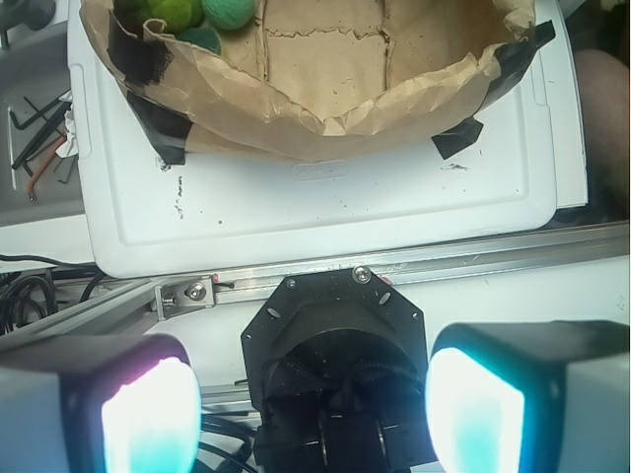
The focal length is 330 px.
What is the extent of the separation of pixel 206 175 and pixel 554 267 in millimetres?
327

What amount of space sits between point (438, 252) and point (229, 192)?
0.622ft

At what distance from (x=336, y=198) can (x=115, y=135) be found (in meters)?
0.202

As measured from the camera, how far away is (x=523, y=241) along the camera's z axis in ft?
0.937

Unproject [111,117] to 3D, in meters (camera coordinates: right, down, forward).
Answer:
(-0.166, -0.109, 0.278)

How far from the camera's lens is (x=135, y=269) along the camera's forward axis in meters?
0.275

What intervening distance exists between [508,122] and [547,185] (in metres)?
0.068

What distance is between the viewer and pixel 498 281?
0.930 feet

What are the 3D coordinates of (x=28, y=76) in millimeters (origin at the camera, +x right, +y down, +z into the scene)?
(-268, -162, 289)

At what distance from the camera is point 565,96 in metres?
0.276

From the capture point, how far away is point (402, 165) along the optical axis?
0.928ft

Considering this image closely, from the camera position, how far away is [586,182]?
0.276 metres

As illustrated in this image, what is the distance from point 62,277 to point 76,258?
0.021m

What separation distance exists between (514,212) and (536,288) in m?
0.073

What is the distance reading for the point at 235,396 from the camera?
272 millimetres

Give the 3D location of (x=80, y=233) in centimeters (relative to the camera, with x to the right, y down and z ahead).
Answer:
(-19.5, -0.7, 27.9)

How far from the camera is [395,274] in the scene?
0.281m

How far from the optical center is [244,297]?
0.907 ft
